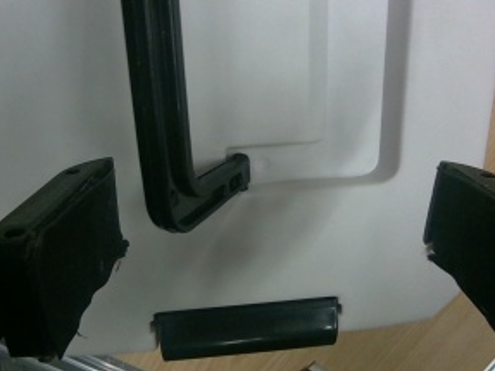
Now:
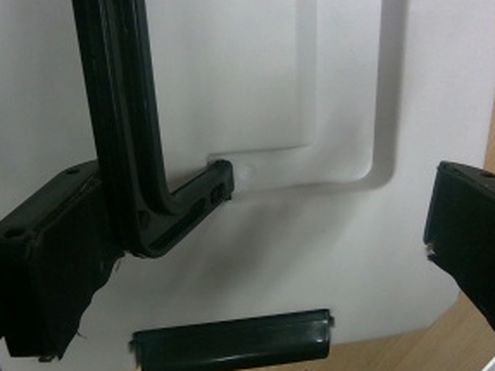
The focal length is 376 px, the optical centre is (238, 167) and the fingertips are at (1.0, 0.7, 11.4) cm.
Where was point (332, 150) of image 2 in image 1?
[340, 147]
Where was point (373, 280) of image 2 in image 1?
[378, 270]
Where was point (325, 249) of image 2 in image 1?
[333, 239]
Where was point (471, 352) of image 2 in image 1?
[476, 349]
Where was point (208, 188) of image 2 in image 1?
[228, 176]
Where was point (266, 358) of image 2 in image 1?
[277, 342]
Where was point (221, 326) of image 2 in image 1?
[236, 310]
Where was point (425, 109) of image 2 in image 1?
[427, 110]
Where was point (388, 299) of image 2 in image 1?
[393, 289]
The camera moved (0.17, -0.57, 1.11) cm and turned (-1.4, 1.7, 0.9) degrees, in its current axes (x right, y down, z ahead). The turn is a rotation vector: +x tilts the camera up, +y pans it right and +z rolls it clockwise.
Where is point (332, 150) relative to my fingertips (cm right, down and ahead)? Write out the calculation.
Same point in image 1: (340, 147)
Lens distortion: small
Corrected for the turn = (340, 147) rotated by (1.4, -1.7, -0.9) degrees = (328, 136)
Shift in y = 136 - 150 = -14 px
Pixels from centre = 136 - 167 = -31 px
Depth = (focal length * move down - pixels from centre * move ahead) / shift = (376 * (-0.57) - (-31) * 1.11) / (-14) = (-214.32 - (-34.41)) / (-14) = -179.91 / (-14) = 12.9 cm
Right of the camera = (x - centre x) * depth / focal length = (332 - 238) * 12.9 / 376 = 3.2 cm
Down from the camera = (y - centre y) * depth / focal length = (150 - 167) * 12.9 / 376 = -0.6 cm
Offset = (right, down, depth) - fingertips = (3.2, -0.6, 12.9) - (1.0, 0.7, 11.4) = (2.2, -1.3, 1.5) cm
If I closed now, would that point be between the fingertips? no
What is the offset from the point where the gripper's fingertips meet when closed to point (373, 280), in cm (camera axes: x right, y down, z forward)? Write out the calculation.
Same point in image 1: (378, 270)
Lens distortion: small
Corrected for the turn = (378, 270) rotated by (1.4, -1.7, -0.9) degrees = (366, 257)
Shift in y = 257 - 280 = -23 px
Pixels from centre = 257 - 167 = 90 px
Depth = (focal length * move down - pixels from centre * move ahead) / shift = (376 * (-0.57) - 90 * 1.11) / (-23) = (-214.32 - 99.9) / (-23) = -314.22 / (-23) = 13.7 cm
Right of the camera = (x - centre x) * depth / focal length = (373 - 238) * 13.7 / 376 = 4.9 cm
Down from the camera = (y - centre y) * depth / focal length = (280 - 167) * 13.7 / 376 = 4.1 cm
Offset = (right, down, depth) - fingertips = (4.9, 4.1, 13.7) - (1.0, 0.7, 11.4) = (3.9, 3.4, 2.3) cm
If I closed now, would that point be between the fingertips? no
